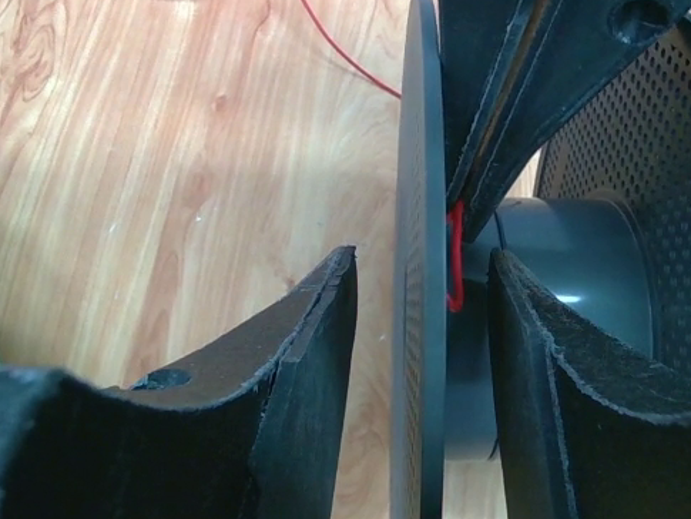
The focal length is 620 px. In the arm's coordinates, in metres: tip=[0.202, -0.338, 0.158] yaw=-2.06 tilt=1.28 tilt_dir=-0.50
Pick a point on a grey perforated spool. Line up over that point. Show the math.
Grey perforated spool: at (670, 148)
Going straight down, the gripper lands at: (421, 261)
Gap right in the image ≈ 0.062 m
Gap up in the image ≈ 0.028 m
Image right, in the arm's axes = (cos(yaw), sin(yaw)) = (cos(-2.06), sin(-2.06)) = (-0.470, -0.883)
Image up, in the arm's axes = (-sin(yaw), cos(yaw)) = (0.883, -0.470)
Move = gap right × image right + gap up × image up = 0.062 × (-0.470, -0.883) + 0.028 × (0.883, -0.470) = (-0.004, -0.068) m
Goal = tip + move = (0.202, -0.338) + (-0.004, -0.068) = (0.198, -0.406) m
Distance to move = √((-0.004)² + (-0.068)²) = 0.068 m
Already lined up (within 0.02 m)? 0.068 ≥ 0.02, so no
